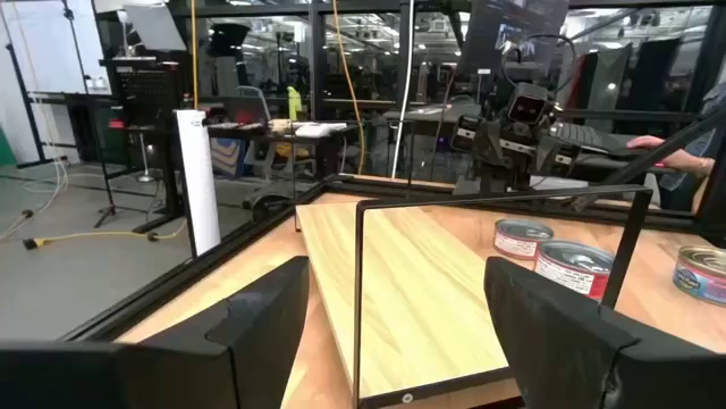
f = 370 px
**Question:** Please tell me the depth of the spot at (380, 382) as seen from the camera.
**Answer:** That's 25.4 centimeters.

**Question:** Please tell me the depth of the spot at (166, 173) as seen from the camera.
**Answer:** That's 282.7 centimeters.

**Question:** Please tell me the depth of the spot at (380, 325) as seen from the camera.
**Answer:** That's 31.3 centimeters.

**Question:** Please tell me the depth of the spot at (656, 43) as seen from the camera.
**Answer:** That's 296.7 centimeters.

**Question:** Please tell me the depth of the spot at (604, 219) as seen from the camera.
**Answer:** That's 67.6 centimeters.

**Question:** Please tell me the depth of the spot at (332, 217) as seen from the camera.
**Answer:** That's 55.8 centimeters.

